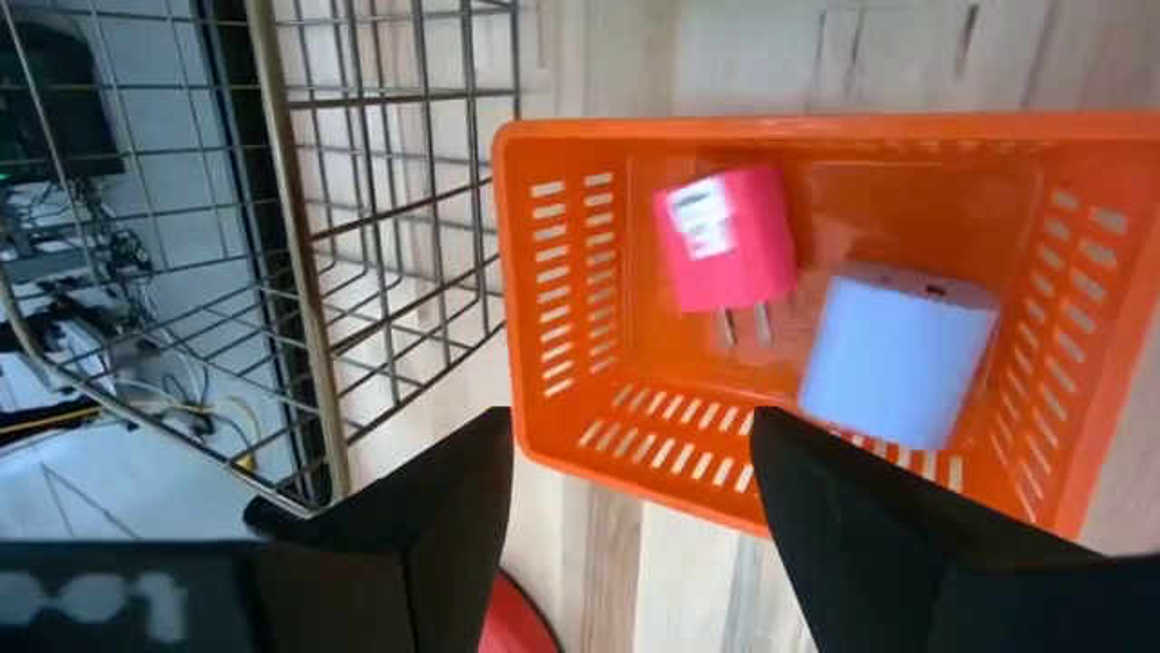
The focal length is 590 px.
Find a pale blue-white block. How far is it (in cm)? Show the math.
Position in the image: (898, 354)
Endpoints: (872, 436), (920, 274)
Size in pixels = sqrt((920 - 872)^2 + (436 - 274)^2) = 169 px
Physical size ≈ 4.8 cm
Distance from the camera = focal length * physical size / size in pixels = 590 * 4.8 / 169 = 16.8 cm
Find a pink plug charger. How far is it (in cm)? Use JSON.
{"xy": [725, 245], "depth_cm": 16.6}
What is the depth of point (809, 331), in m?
0.20
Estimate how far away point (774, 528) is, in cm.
9.7
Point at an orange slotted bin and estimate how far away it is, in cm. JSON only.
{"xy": [580, 272], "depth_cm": 20.9}
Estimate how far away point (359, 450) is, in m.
0.38
